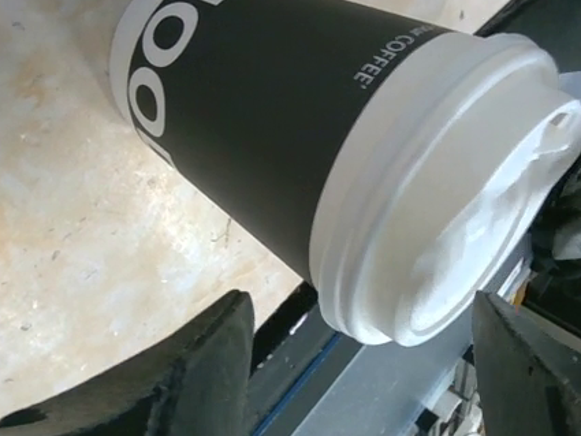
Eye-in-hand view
<question>Which of the spot at pixel (205, 275) and the spot at pixel (315, 248) is the camera farther from? Reply in plain English.</question>
<answer>Of the two, the spot at pixel (205, 275) and the spot at pixel (315, 248), the farther is the spot at pixel (205, 275).</answer>
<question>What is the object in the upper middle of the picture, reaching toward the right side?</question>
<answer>It is a takeaway coffee cup with a lid.</answer>
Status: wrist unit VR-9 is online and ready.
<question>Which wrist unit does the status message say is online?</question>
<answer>VR-9</answer>
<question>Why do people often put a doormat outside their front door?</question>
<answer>It lets people wipe dirt and water off their shoes before going inside.</answer>
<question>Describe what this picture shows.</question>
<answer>A black paper coffee cup with a white plastic lid lies near the edge of a pale mottled surface, with two dark gripper fingers reaching in from the bottom.</answer>
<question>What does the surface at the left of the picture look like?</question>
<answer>Pale cream with tan mottling</answer>
<question>In terms of distance from the camera, does the cup near (291, 133) exceed the spot at pixel (181, 86)?</question>
<answer>No</answer>
